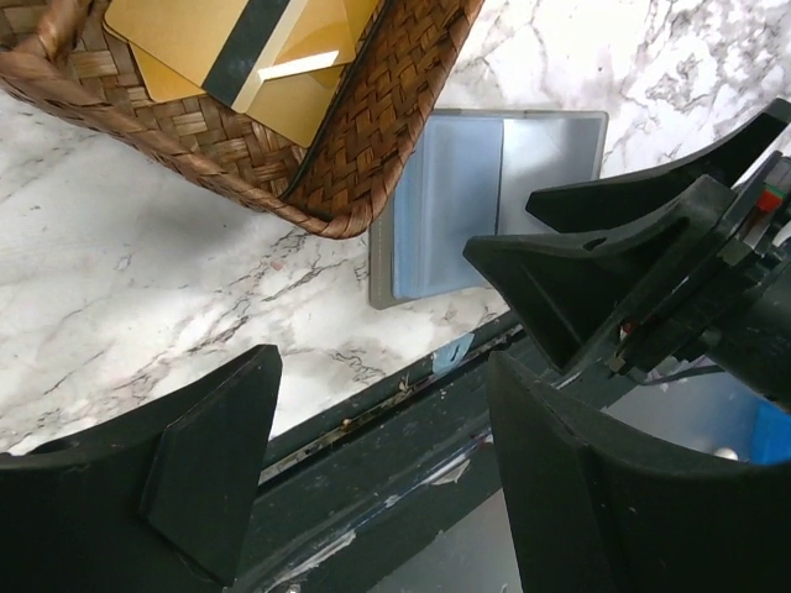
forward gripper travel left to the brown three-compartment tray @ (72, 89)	24 mm.
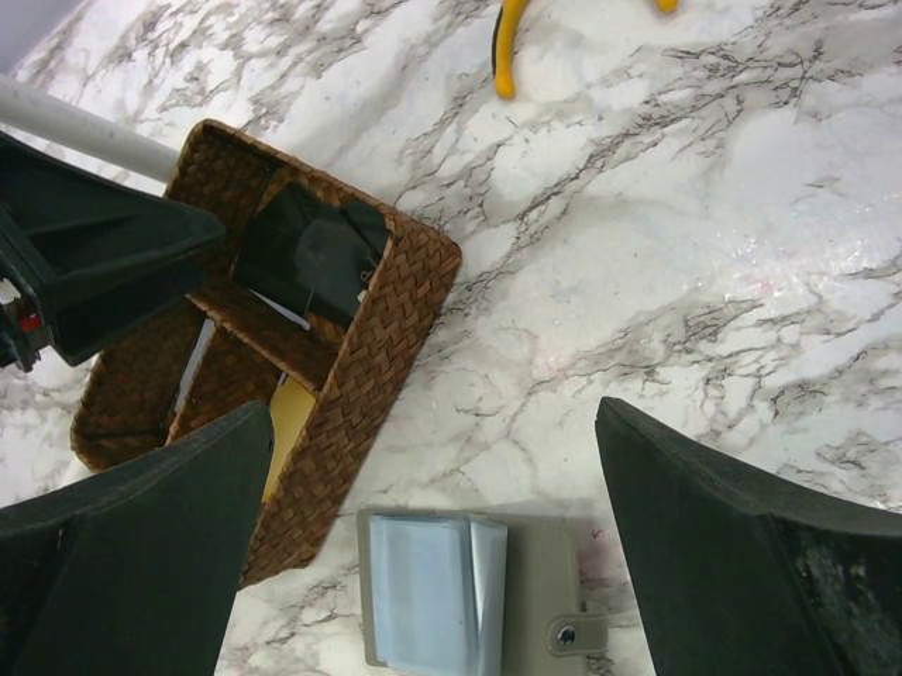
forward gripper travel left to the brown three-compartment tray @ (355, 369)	112 mm.
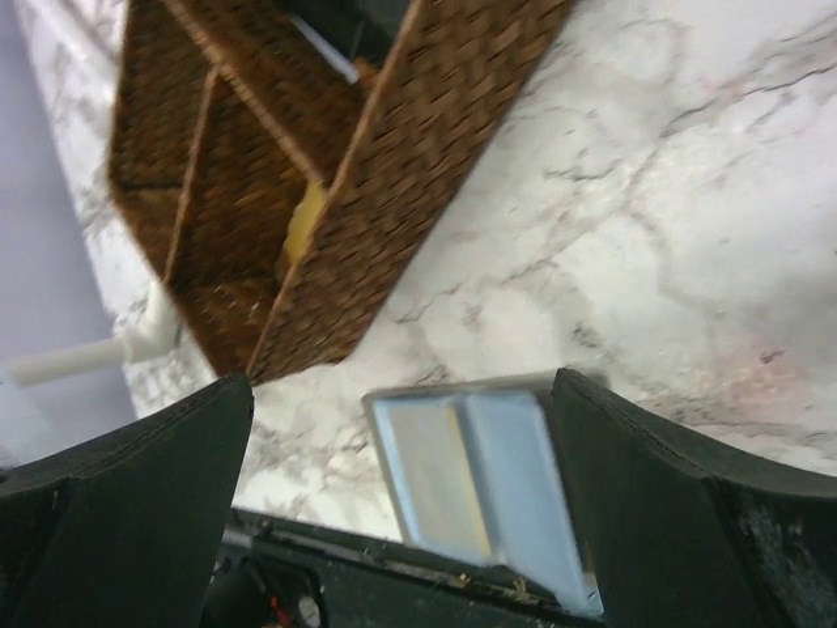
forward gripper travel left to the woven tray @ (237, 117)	161 mm.
